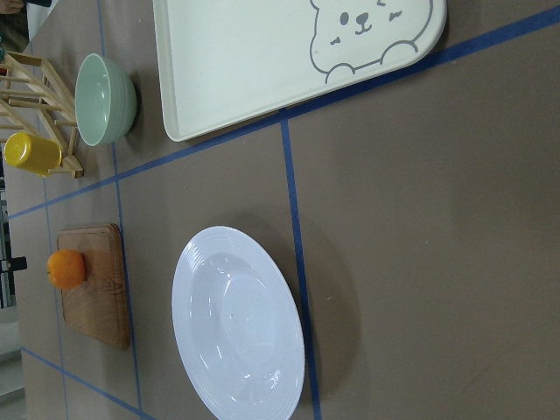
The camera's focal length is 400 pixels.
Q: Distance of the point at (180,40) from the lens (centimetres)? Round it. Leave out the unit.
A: 52
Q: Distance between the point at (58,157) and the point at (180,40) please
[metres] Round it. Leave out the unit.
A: 0.42
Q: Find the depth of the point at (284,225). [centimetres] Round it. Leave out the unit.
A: 41
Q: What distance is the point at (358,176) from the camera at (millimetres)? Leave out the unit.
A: 348
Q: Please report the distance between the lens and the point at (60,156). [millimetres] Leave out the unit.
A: 787
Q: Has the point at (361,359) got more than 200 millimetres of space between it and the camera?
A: yes
